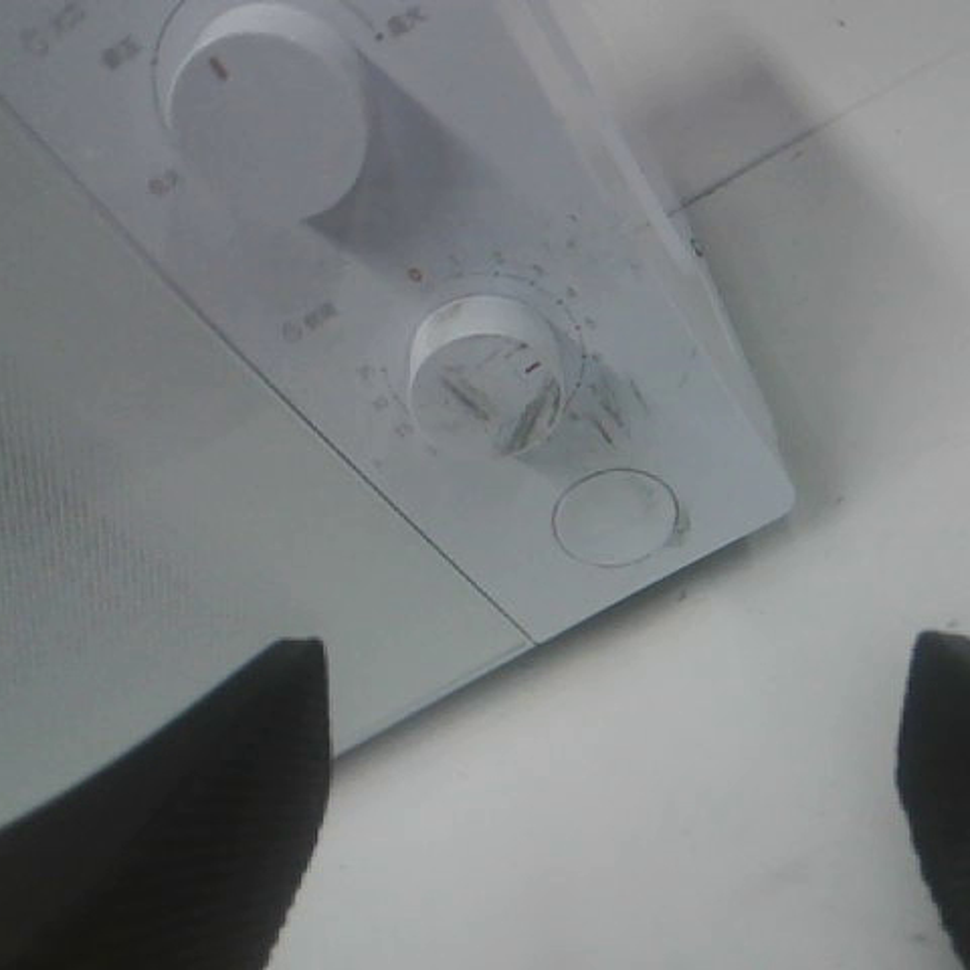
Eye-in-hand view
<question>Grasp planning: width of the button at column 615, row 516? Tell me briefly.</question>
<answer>3.6 cm wide.</answer>
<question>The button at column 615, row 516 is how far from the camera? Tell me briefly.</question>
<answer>The depth is 28.1 cm.</answer>
